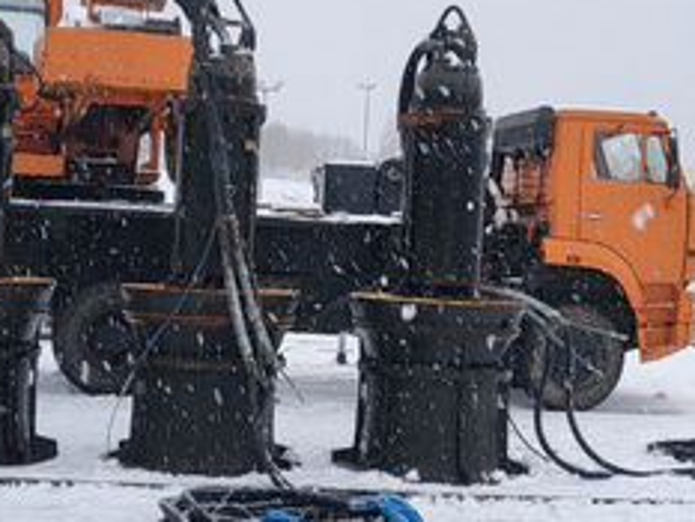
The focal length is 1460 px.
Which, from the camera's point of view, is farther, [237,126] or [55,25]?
[55,25]

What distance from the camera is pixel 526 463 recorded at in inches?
377

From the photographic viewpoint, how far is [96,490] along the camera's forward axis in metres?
8.19

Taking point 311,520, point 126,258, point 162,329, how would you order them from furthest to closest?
point 126,258 → point 162,329 → point 311,520

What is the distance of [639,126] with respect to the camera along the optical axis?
13.6 m

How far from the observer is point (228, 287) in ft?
28.3

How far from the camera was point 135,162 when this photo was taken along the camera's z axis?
551 inches

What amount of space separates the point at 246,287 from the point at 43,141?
582 cm

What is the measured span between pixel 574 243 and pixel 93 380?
4477 mm

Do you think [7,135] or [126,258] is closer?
[7,135]

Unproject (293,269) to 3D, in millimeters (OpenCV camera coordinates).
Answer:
(-466, 77, 12641)

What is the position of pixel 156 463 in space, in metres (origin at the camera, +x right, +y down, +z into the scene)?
(-1.15, 1.22, 8.81)

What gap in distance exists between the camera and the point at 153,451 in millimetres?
8829

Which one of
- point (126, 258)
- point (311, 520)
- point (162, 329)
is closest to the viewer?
point (311, 520)

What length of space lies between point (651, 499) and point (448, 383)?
53.7 inches

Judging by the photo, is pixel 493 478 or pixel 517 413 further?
pixel 517 413

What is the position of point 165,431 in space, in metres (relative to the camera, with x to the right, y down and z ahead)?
(-1.09, 1.02, 8.79)

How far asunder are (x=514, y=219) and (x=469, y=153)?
462 centimetres

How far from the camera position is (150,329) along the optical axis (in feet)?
28.4

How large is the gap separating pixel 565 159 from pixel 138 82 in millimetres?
4046

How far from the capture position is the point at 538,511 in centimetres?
802

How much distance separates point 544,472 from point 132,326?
9.20ft

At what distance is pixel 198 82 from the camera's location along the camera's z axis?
912cm
